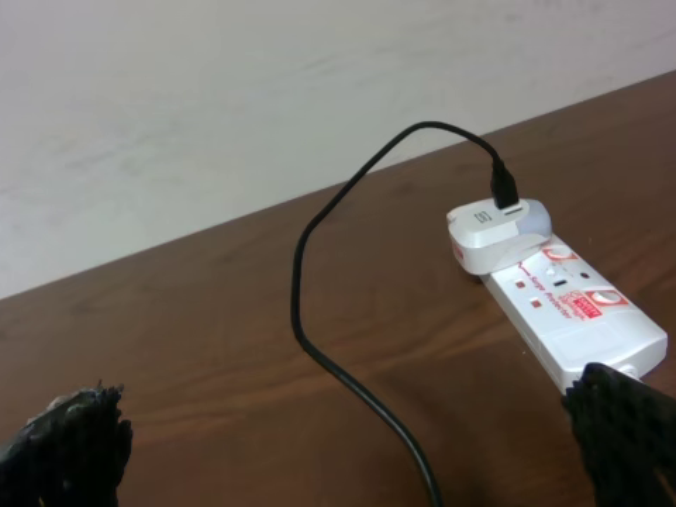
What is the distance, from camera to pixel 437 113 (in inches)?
23.04

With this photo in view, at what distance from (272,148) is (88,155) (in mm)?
232

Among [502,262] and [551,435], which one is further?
[502,262]

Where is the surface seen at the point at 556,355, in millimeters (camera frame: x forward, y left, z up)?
(260, -124, -58)

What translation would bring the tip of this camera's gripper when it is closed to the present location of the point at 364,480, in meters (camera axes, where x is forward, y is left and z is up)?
(0.166, -0.017, -0.096)

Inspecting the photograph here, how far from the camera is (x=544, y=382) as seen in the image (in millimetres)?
278

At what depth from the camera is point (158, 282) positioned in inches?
21.60

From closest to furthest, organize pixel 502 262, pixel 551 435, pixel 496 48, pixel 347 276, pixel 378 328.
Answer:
1. pixel 551 435
2. pixel 502 262
3. pixel 378 328
4. pixel 347 276
5. pixel 496 48

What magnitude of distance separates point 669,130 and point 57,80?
2.215ft

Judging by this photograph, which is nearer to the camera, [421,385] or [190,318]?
[421,385]

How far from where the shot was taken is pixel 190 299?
0.490 meters

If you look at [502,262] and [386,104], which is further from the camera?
[386,104]

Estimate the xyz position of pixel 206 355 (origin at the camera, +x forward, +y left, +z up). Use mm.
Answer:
(402, 116, -90)

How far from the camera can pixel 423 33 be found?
0.536 metres

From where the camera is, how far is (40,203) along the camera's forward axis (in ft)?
1.939

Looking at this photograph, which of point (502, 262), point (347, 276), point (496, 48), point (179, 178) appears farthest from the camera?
point (179, 178)

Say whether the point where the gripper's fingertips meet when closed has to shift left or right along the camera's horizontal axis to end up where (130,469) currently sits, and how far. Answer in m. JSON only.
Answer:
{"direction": "left", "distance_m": 0.146}

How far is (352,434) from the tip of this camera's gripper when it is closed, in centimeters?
21.0

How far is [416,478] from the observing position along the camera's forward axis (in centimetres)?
25.3

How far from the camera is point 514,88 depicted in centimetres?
57.9

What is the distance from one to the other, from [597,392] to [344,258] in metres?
0.380

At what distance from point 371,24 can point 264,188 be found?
240 millimetres

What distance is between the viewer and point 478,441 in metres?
0.260

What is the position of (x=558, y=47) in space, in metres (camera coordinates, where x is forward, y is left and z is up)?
(0.560, -0.271, 0.253)

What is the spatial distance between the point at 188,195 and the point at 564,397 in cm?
50.2

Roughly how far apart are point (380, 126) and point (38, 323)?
49.4 centimetres

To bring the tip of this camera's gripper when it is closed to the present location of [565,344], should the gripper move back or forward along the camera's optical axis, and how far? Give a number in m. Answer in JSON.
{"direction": "forward", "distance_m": 0.170}
